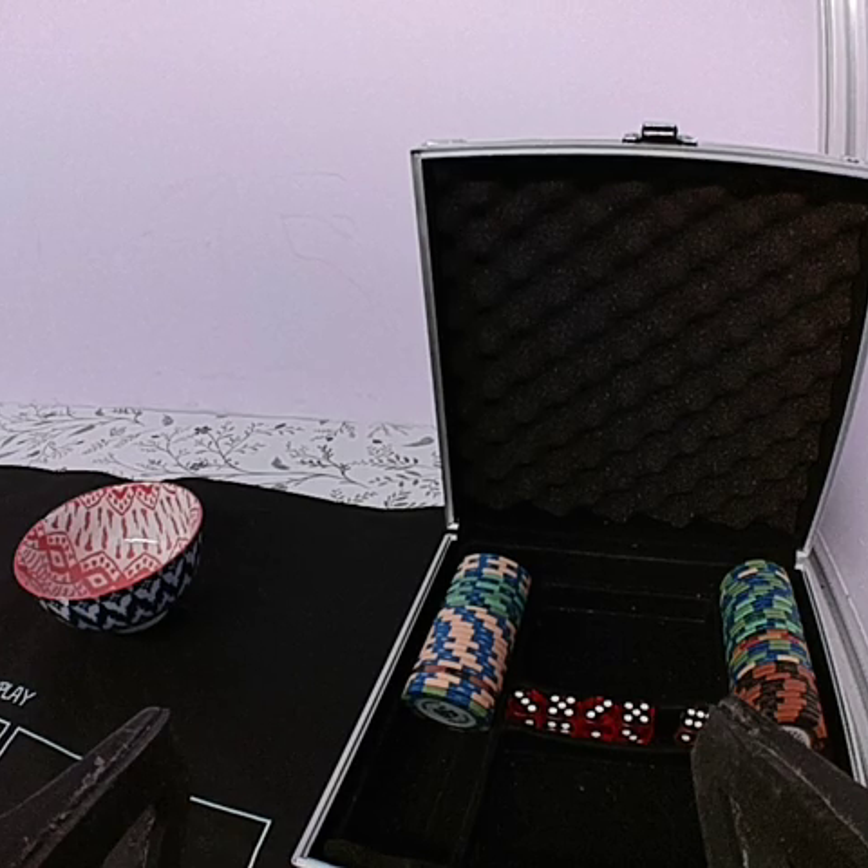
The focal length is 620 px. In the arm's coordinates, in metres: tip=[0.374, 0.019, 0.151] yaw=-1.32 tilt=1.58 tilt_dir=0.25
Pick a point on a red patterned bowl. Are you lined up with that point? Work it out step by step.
Red patterned bowl: pixel (107, 561)
Where the gripper would land if lowered straight down: below the picture
Offset right in the picture ≈ -0.216 m
Offset up in the picture ≈ 0.221 m
Picture right, in the arm's axes = (cos(yaw), sin(yaw)) = (cos(-1.32), sin(-1.32)) = (0.248, -0.969)
Picture up, in the arm's axes = (-sin(yaw), cos(yaw)) = (0.969, 0.248)
Move = offset right * picture right + offset up * picture up = -0.216 * (0.248, -0.969) + 0.221 * (0.969, 0.248) = (0.161, 0.264) m
Goal = tip + move = (0.374, 0.019) + (0.161, 0.264) = (0.535, 0.283) m
Length of the move = sqrt(0.161^2 + 0.264^2) = 0.309 m
Lined up (within 0.02 m)? 0.309 >= 0.02, so no
